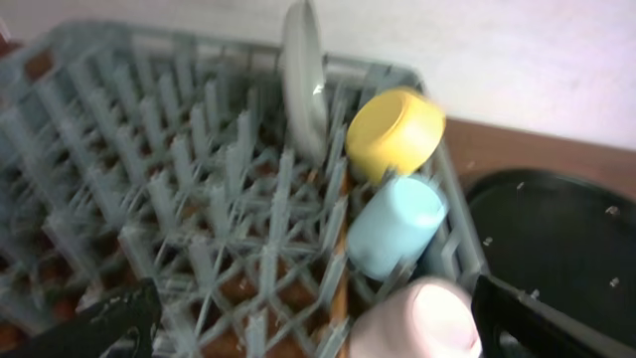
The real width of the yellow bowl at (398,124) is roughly 0.11 m.
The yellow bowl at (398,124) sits 0.34 m from the camera.
